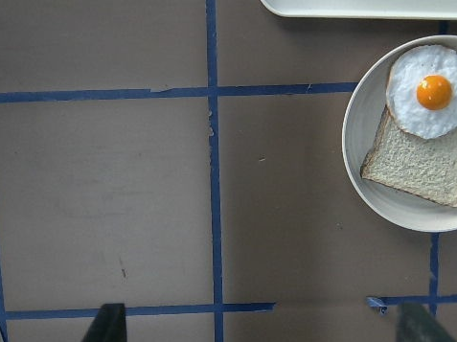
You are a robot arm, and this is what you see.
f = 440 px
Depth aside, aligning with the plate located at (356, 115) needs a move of 12.3 cm right and 6.4 cm up.
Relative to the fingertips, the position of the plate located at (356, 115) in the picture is higher.
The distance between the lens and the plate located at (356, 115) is 45.7 cm.
